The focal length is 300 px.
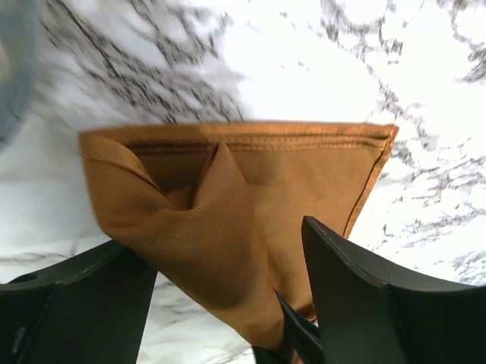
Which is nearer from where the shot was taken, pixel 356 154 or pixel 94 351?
pixel 94 351

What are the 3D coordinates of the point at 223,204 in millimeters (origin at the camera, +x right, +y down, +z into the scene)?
(-8, 7, 115)

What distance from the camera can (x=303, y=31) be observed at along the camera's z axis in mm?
124

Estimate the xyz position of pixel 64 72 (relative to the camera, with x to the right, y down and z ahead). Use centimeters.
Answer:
(-6.1, -3.8, 10.0)

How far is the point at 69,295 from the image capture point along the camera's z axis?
7.0 cm

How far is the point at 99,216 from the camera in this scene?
0.098 meters

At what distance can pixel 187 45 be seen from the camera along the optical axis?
11.0cm

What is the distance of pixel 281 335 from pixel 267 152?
11.5cm

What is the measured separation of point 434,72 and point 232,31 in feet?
0.411

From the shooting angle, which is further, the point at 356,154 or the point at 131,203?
the point at 356,154

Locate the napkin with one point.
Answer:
[250, 188]

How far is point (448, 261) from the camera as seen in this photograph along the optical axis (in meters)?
0.360

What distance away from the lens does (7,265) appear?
13.3 cm

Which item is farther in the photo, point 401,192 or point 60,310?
point 401,192

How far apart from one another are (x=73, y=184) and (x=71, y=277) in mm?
60

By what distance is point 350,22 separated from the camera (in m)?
0.130

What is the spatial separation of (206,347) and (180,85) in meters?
0.220

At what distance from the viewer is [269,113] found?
0.141 meters
